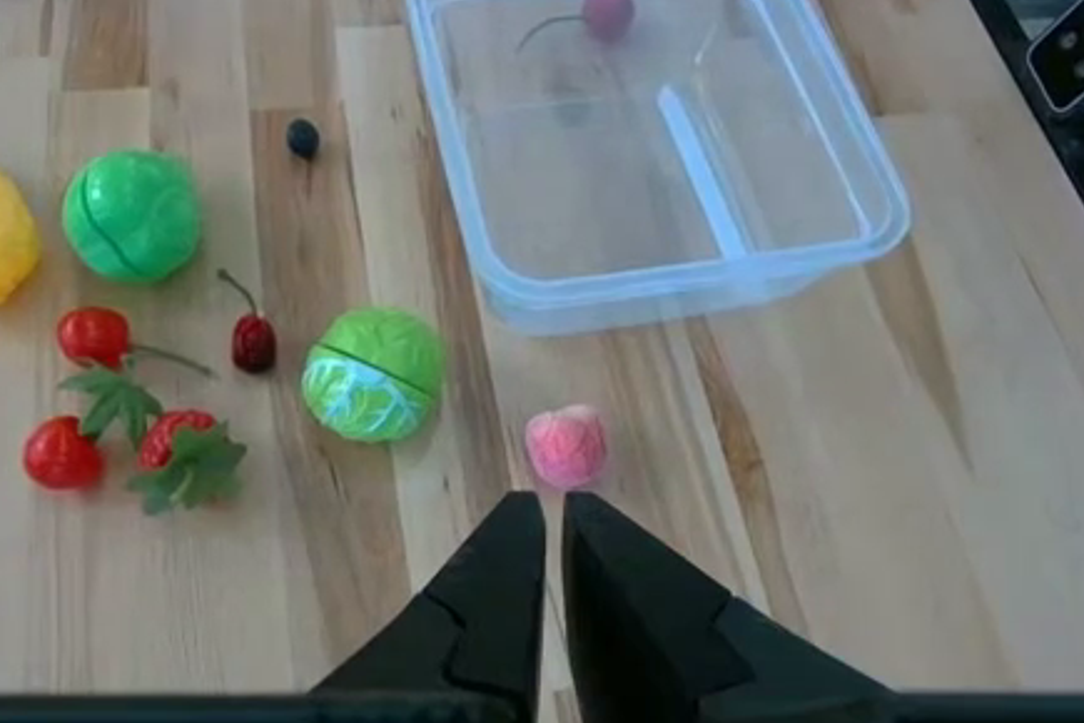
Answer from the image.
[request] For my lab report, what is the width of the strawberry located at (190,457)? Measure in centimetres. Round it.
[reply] The real-world width of the strawberry located at (190,457) is close to 3 centimetres.
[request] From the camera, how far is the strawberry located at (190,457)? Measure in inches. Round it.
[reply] The range from the camera to the strawberry located at (190,457) is 11 inches.
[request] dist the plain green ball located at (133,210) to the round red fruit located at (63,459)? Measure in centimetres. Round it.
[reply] The vector from the plain green ball located at (133,210) to the round red fruit located at (63,459) has a length of 10 centimetres.
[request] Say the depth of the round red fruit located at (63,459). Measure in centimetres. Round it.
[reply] From the lens, the round red fruit located at (63,459) is about 28 centimetres away.
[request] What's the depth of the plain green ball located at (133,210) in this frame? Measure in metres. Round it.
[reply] From where the picture was taken, the plain green ball located at (133,210) is about 0.30 metres away.
